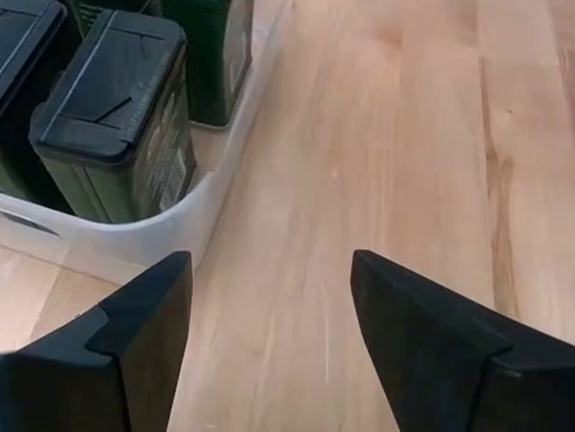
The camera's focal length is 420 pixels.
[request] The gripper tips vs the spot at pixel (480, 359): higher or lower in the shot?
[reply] In the shot, the gripper tips appear higher than the spot at pixel (480, 359).
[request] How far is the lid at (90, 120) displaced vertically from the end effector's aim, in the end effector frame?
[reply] Moving 3.7 cm up aligns it.
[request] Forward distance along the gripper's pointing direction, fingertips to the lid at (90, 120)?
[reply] About 2.0 cm, forward only.
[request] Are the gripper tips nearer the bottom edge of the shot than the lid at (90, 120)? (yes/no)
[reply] Yes.
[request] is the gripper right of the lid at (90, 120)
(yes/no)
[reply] Yes
